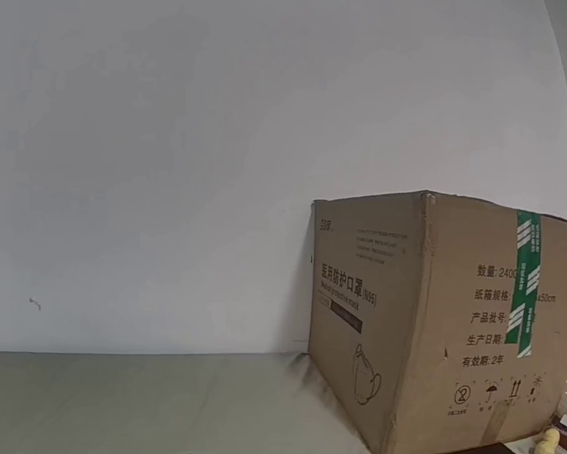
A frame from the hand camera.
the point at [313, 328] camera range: 111.7 centimeters
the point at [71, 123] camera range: 97.9 centimeters
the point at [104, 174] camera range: 100.9 centimeters
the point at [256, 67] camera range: 111.1 centimeters
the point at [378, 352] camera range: 67.7 centimeters
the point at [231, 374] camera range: 92.9 centimeters
